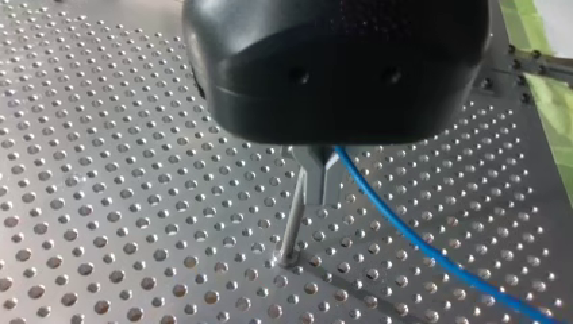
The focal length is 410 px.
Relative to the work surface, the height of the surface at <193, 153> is 0 cm.
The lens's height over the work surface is 25 cm.
